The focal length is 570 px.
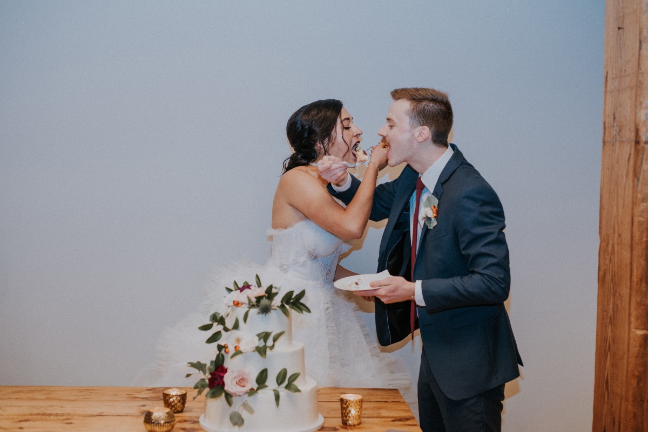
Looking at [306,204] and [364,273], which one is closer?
[306,204]

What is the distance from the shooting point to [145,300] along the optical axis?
395cm

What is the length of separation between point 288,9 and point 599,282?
258cm

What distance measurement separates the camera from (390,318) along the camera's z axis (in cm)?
281

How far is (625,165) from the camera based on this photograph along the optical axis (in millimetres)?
2277

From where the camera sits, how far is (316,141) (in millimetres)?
3301

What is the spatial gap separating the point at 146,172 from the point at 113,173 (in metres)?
0.23

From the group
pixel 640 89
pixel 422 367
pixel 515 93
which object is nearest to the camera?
pixel 640 89

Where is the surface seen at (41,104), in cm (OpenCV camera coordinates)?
(-196, -77, 395)

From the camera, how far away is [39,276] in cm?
399

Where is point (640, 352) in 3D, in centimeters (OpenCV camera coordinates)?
(127, 55, 228)

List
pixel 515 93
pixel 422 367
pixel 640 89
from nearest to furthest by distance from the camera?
pixel 640 89
pixel 422 367
pixel 515 93

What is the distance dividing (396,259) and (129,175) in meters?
2.12

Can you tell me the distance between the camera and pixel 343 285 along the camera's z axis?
2562 mm

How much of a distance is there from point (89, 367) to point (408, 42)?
313 centimetres

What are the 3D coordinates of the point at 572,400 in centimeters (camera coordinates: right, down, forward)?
(168, 125, 386)

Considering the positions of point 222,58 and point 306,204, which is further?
point 222,58

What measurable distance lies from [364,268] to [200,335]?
59.4 inches

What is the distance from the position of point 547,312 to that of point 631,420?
61.0 inches

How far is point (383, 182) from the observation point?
3.88m

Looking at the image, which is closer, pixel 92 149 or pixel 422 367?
pixel 422 367

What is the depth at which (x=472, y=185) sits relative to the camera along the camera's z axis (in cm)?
237

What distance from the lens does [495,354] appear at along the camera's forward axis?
2.40m
